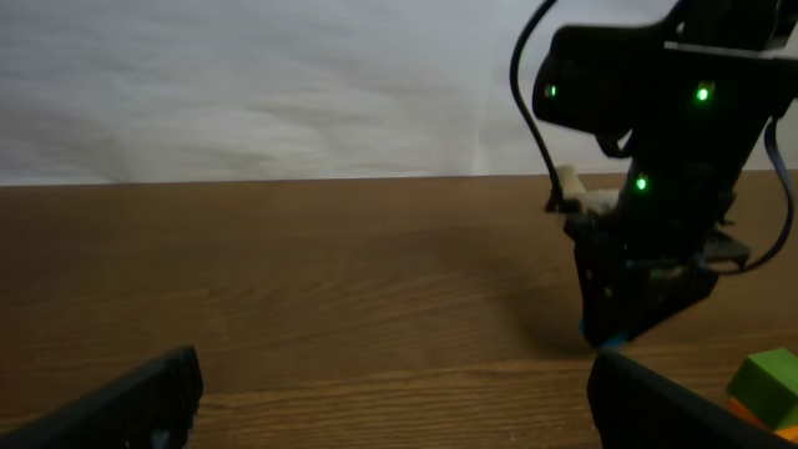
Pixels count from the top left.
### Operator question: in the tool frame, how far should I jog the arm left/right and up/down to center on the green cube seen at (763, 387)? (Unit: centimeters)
19.6 right / 10.1 down

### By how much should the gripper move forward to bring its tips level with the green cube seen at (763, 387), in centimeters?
9.7

